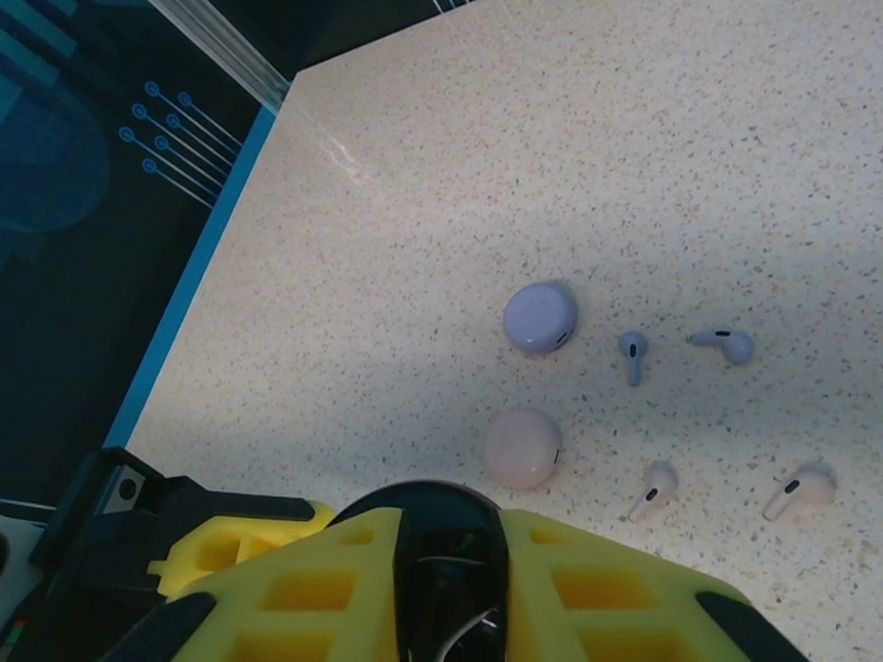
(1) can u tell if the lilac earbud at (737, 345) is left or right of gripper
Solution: right
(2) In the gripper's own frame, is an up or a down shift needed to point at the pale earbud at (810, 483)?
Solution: down
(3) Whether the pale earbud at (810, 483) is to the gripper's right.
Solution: Yes
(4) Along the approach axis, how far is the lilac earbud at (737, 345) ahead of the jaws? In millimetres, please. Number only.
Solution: 188
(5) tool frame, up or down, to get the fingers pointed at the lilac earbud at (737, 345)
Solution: down
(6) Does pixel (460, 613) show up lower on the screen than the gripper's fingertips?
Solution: Yes
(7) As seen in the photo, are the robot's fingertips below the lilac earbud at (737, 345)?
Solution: Yes
